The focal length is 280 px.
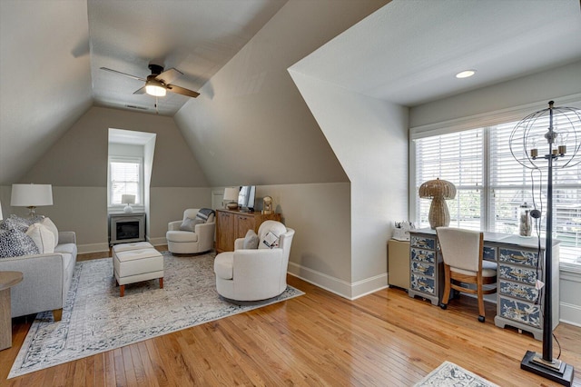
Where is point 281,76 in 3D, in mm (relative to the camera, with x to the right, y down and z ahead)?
(-96, -1298, 3084)

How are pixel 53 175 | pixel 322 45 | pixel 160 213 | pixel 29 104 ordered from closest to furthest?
pixel 322 45 → pixel 29 104 → pixel 53 175 → pixel 160 213

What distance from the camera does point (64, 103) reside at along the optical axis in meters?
3.82

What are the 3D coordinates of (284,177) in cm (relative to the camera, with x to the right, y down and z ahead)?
(-10, -26, 457)

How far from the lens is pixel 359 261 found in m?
3.67

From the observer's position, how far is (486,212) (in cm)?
348

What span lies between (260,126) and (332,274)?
235 centimetres

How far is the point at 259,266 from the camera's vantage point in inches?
128

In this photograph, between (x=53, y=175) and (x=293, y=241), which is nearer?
(x=293, y=241)

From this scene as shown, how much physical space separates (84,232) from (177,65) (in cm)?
472

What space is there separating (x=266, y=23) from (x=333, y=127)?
4.43 feet

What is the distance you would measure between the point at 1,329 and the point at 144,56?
3012mm

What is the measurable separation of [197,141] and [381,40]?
461 cm

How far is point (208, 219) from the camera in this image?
6.01 meters

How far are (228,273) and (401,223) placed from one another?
2523mm

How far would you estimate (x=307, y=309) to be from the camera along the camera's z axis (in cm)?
322

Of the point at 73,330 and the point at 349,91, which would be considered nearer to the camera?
the point at 73,330

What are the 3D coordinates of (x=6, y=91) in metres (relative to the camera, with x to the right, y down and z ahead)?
(-2.45, -0.88, 2.39)

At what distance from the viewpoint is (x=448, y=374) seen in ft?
6.82

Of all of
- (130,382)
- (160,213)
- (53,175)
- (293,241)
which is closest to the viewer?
(130,382)

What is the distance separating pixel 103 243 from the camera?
20.7 feet

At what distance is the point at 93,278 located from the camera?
4312 mm

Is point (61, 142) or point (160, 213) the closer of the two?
point (61, 142)
